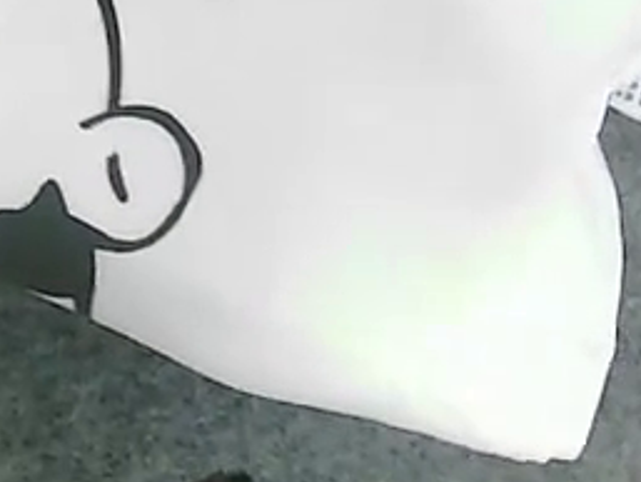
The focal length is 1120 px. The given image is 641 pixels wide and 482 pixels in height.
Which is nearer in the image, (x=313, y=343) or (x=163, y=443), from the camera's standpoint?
(x=313, y=343)

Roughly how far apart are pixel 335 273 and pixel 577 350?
0.166 feet

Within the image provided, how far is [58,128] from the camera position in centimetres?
20.7

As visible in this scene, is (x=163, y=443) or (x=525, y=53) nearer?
(x=525, y=53)

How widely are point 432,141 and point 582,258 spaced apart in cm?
3.8

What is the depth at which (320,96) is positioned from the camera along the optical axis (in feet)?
0.698

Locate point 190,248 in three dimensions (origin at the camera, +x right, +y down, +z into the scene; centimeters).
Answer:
(-2.3, 0.1, 20.4)

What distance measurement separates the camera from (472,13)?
0.219m

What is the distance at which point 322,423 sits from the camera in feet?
0.931

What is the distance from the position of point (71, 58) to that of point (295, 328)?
2.52 inches

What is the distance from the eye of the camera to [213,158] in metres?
0.208

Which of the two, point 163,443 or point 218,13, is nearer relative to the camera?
point 218,13

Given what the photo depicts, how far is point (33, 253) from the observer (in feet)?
0.665

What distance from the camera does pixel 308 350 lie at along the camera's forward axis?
0.209 m

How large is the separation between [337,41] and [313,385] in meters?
0.065

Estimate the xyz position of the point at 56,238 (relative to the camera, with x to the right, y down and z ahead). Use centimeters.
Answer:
(-4.7, 0.0, 20.2)

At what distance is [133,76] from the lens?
21.0cm

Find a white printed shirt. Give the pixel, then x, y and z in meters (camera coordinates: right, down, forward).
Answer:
(332,101), at (0.002, -0.026, 0.213)
